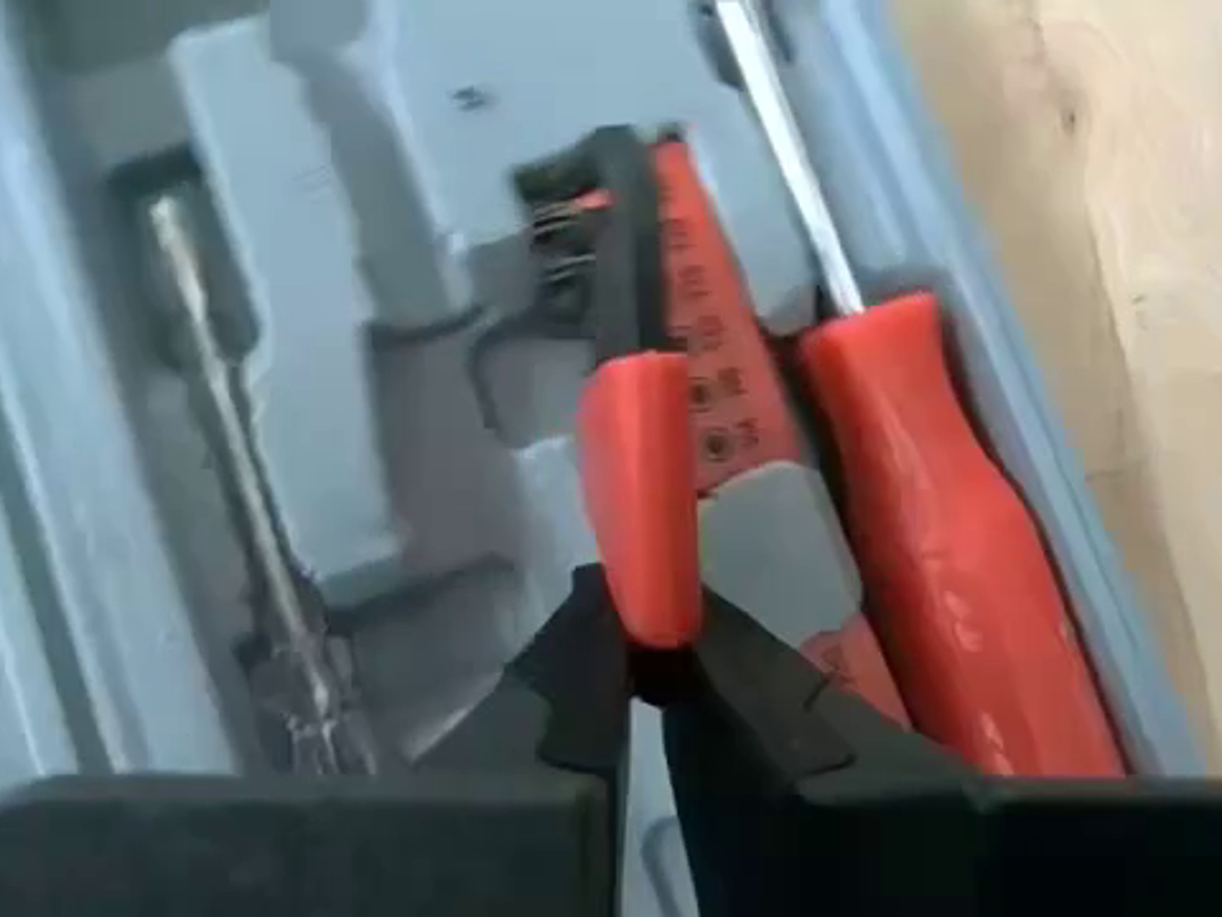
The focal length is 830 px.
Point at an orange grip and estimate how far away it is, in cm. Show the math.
Position in the image: (632, 403)
Edges: (631, 358), (647, 645)
Apparent span = √((647 − 631)² + (645 − 358)²) = 287 px
Real span ≈ 3.0 cm
Depth = focal length × real span / apparent span = 830 × 3.0 / 287 = 8.7 cm
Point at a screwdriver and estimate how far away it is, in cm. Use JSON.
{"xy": [971, 620], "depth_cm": 10.9}
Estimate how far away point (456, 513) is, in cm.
11.0
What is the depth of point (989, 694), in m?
0.108
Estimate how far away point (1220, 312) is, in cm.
13.0
